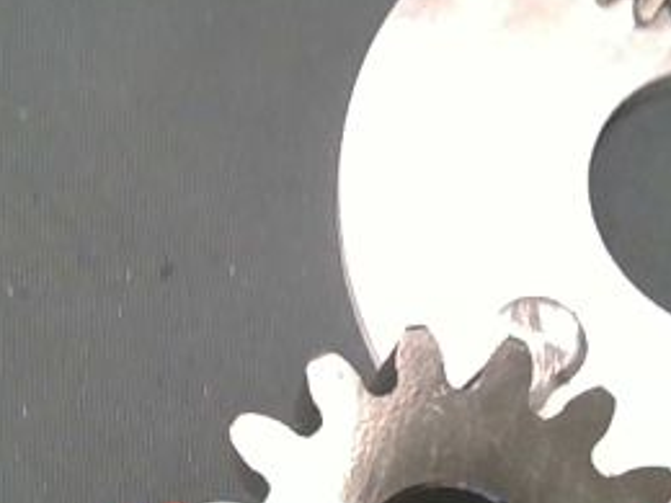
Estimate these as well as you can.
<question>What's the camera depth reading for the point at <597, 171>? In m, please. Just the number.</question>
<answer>0.182</answer>
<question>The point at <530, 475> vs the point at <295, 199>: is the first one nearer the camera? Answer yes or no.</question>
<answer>Yes</answer>
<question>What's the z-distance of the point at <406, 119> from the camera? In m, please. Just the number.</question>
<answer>0.177</answer>
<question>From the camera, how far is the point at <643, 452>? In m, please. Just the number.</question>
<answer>0.159</answer>
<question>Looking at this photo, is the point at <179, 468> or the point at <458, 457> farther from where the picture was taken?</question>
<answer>point at <179, 468></answer>
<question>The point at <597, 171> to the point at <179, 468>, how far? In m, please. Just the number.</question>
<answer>0.090</answer>
